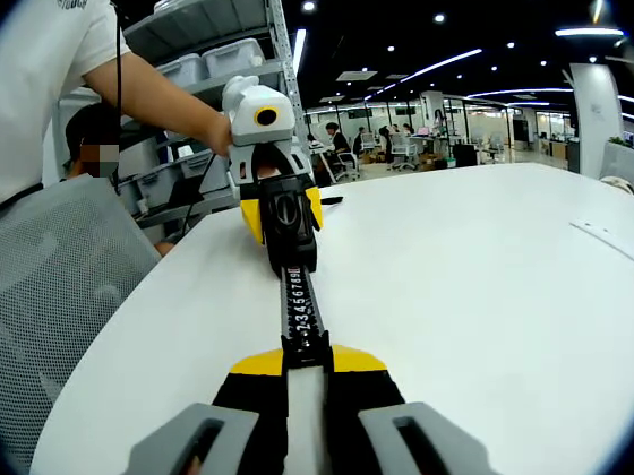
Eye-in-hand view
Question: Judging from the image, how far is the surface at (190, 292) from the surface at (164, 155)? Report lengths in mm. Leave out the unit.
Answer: 2659

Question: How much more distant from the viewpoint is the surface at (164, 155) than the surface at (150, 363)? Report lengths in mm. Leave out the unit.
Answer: 2023

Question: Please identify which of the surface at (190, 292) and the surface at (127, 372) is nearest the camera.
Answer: surface at (127, 372)

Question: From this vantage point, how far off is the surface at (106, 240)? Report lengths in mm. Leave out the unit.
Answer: 235

